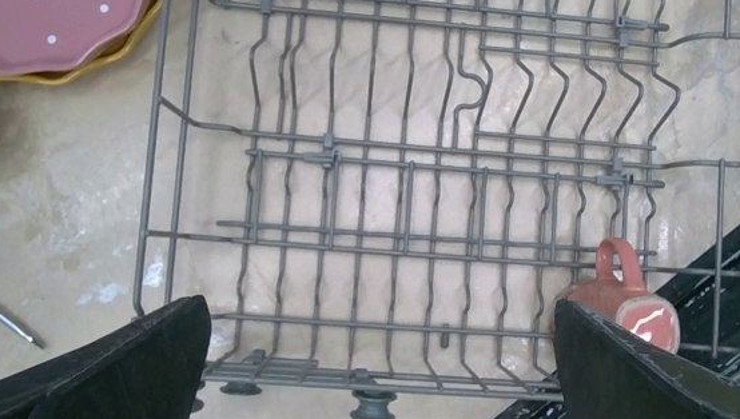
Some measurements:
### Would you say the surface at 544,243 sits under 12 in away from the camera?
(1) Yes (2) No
2

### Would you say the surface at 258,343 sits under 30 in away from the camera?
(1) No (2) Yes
2

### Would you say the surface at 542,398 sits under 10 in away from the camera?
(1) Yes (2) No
2

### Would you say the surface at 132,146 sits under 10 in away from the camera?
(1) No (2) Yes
1

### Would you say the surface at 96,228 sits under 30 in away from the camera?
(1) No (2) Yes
2

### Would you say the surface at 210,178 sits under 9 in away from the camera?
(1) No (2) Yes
1

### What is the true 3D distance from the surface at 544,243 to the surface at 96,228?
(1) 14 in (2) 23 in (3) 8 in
1

